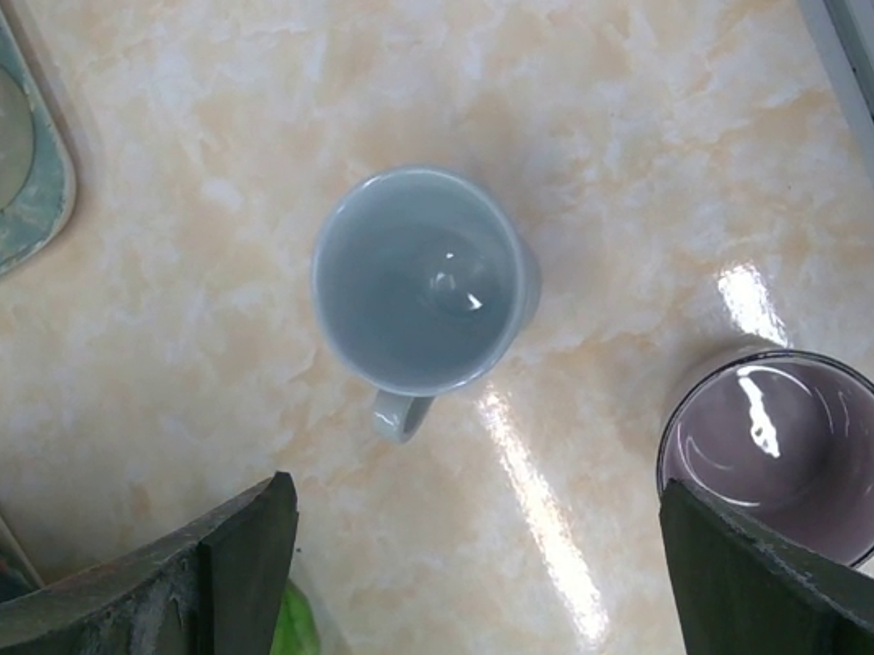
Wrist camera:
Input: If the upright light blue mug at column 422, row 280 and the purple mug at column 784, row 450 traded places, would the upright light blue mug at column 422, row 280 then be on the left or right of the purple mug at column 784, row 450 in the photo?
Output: Right.
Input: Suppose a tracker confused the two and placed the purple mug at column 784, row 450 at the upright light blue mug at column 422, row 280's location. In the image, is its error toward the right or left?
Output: Left.
